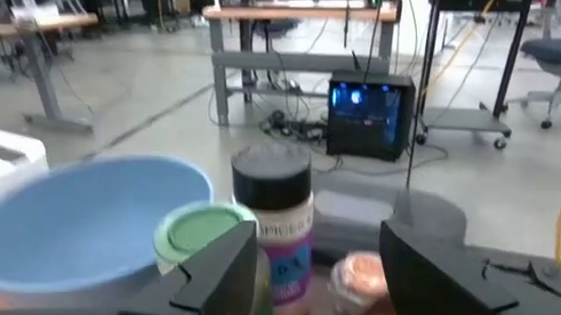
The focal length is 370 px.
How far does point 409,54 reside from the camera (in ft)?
11.672

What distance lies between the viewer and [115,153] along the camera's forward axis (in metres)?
2.392

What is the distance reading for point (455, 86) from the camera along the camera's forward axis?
11.168 ft

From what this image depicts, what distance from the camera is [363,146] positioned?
222.8cm

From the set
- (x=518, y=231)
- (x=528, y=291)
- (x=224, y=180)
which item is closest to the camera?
(x=528, y=291)

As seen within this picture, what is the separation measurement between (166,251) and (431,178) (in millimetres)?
2193

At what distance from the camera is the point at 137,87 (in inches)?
145.02

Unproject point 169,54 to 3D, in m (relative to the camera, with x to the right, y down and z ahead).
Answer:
(-1.466, -1.362, 4.925)

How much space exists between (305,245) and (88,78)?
440.7 cm

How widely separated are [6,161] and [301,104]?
2.685 metres

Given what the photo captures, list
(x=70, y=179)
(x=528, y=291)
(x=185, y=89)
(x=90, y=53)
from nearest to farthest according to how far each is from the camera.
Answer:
(x=528, y=291)
(x=70, y=179)
(x=185, y=89)
(x=90, y=53)

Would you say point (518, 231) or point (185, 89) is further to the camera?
point (185, 89)

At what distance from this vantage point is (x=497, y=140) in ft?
8.166

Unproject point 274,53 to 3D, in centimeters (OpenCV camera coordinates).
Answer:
(-3.8, -67.5, 241.8)

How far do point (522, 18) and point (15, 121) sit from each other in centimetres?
362.2

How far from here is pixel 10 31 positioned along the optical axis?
85.91 inches

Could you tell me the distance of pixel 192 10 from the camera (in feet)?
20.272

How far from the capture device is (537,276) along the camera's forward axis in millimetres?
247

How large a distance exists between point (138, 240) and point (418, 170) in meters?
2.149

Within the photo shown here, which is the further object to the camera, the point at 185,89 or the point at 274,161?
the point at 185,89

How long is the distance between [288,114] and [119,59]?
3.007 metres

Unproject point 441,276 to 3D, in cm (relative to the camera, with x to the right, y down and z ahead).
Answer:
(3.1, 2.3, 7.1)
